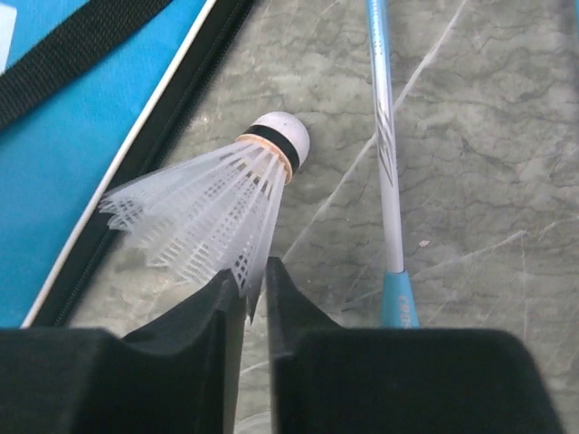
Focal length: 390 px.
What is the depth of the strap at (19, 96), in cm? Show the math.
True span: about 1.8 cm
Edge pixels: (1, 74), (30, 110)
Span in the image = sqrt((30 - 1)^2 + (110 - 74)^2) = 46 px
Depth = focal length * true span / span in the image = 390 * 1.8 / 46 = 15.3 cm
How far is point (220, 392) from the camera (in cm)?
8.7
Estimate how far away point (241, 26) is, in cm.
16.7
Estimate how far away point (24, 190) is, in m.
0.16
